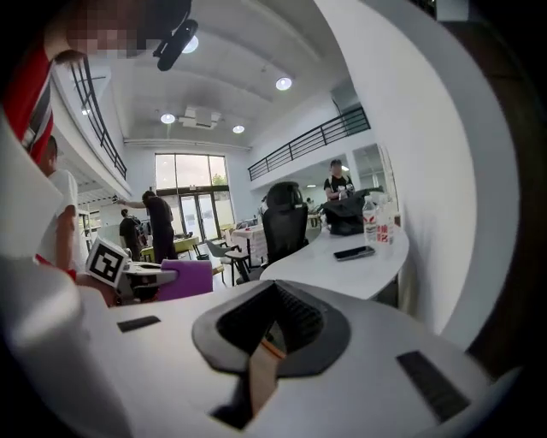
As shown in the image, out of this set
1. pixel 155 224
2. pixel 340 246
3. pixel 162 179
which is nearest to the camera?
pixel 340 246

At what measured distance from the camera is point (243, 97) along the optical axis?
135.33 inches

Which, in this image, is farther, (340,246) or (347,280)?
(340,246)

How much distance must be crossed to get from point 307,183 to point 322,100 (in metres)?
3.15

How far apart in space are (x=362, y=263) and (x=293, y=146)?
4523mm

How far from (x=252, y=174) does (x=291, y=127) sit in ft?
8.46

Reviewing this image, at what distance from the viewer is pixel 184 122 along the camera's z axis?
320.8 centimetres

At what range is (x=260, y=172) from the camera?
5334 mm

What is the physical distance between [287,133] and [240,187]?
9.642 ft

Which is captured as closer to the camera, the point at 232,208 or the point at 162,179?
the point at 162,179

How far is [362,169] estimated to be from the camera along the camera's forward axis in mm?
3426

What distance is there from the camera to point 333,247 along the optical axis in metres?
0.59

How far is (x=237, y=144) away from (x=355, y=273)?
6170 millimetres

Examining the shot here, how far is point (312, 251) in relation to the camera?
616 mm

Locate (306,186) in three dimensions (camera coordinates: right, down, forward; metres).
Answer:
(1.344, -1.318, 5.400)

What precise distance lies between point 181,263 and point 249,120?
6.01 metres

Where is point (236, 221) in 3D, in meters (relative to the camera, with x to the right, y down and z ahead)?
(-1.638, 0.226, 5.314)

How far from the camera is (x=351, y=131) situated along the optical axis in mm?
2905

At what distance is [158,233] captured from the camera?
1413 millimetres

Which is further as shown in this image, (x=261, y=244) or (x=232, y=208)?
(x=232, y=208)

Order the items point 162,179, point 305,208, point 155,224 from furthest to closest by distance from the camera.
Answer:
point 162,179, point 155,224, point 305,208

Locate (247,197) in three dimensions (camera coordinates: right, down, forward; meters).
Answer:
(-1.242, -0.872, 5.676)

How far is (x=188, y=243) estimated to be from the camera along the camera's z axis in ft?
6.92
